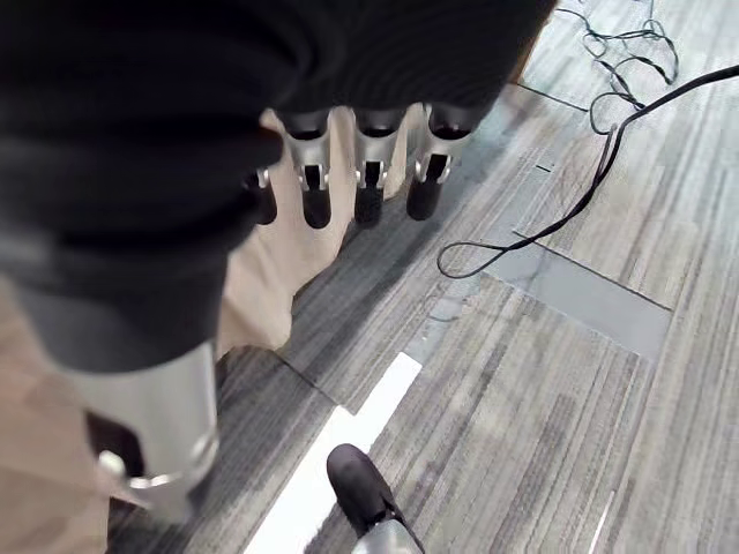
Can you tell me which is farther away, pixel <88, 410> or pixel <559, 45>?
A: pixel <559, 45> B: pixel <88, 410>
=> A: pixel <559, 45>
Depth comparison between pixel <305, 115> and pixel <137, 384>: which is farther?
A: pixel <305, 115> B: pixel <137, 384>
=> A: pixel <305, 115>
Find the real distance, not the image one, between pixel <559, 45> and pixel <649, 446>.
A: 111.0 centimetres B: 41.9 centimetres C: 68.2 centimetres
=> A: 111.0 centimetres
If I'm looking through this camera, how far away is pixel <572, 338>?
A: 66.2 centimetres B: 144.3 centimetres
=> A: 66.2 centimetres
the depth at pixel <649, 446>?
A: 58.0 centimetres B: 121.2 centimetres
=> A: 58.0 centimetres
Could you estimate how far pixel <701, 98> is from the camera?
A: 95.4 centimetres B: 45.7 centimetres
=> A: 95.4 centimetres
